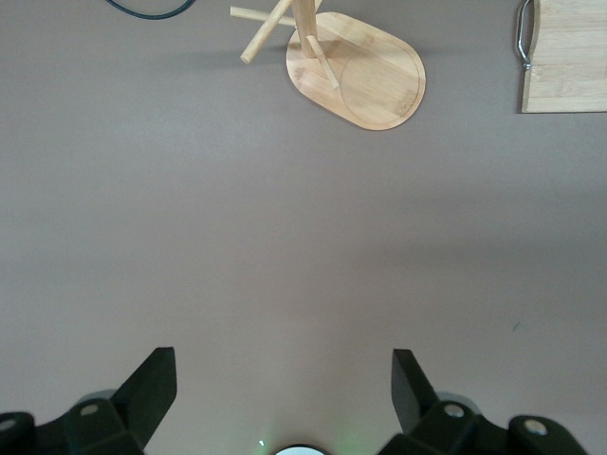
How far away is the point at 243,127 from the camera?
59.2 cm

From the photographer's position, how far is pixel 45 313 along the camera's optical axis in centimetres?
67.7

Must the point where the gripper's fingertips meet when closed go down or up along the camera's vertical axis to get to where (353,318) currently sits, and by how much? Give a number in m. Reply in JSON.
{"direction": "down", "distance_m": 0.091}

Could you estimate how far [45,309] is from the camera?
676 mm

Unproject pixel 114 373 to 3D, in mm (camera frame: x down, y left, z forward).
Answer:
(273, 368, 698)

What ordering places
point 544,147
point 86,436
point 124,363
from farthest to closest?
1. point 124,363
2. point 544,147
3. point 86,436

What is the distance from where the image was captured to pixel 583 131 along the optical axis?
0.569 m

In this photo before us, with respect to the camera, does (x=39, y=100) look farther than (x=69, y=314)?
No

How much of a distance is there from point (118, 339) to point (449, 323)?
60.5 cm

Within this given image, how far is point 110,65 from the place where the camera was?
58.2 cm

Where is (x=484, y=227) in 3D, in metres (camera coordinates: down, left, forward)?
(-0.008, -0.295, 0.607)

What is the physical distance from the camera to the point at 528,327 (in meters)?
0.639

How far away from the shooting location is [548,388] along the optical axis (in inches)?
26.03

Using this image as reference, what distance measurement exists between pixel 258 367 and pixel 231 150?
1.294 ft

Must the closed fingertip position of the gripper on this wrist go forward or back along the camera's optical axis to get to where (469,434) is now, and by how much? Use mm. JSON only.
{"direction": "back", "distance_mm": 69}

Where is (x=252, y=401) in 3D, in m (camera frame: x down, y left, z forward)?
(0.323, 0.102, 0.696)

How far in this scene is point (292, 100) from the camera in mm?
580

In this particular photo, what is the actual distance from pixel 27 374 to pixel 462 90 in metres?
0.937

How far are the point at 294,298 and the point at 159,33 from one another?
1.577ft

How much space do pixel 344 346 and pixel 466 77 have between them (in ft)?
1.605

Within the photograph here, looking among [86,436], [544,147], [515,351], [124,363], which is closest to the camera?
[86,436]

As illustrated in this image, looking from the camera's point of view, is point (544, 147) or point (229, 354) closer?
point (544, 147)

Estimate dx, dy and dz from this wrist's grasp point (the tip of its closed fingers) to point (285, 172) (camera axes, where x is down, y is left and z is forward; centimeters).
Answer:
(-16.0, 2.3, 43.9)

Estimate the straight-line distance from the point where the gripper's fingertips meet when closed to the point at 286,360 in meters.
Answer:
0.540

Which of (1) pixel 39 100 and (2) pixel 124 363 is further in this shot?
(2) pixel 124 363

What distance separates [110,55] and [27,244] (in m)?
0.363

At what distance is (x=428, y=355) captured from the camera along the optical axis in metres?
0.659
